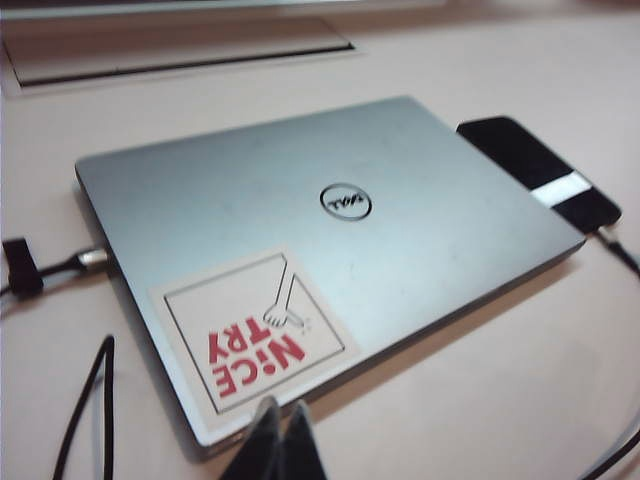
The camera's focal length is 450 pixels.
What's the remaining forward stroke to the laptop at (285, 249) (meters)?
~0.194 m.
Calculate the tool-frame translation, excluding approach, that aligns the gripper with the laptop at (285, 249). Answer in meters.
Left: 0.021 m, down: 0.070 m.
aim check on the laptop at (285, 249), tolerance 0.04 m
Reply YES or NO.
NO.
